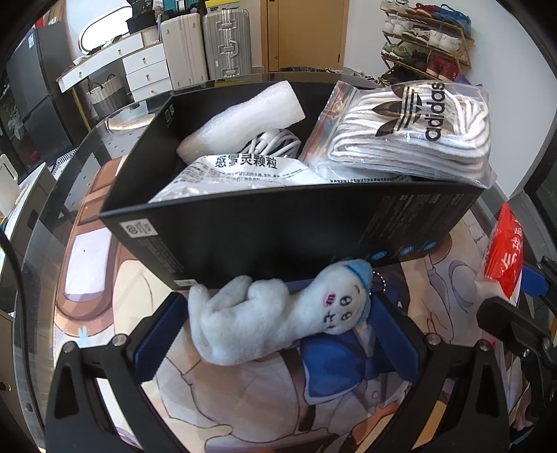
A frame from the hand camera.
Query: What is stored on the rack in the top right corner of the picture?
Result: Shoes
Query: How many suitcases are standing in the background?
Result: There are two suitcases.
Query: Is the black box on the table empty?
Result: No, it has items inside.
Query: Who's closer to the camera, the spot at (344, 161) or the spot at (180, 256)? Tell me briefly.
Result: The closer one is the spot at (180, 256).
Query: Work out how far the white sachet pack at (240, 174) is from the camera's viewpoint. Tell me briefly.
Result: About 0.106 m from the camera.
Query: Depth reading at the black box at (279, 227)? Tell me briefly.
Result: Around 0.076 m.
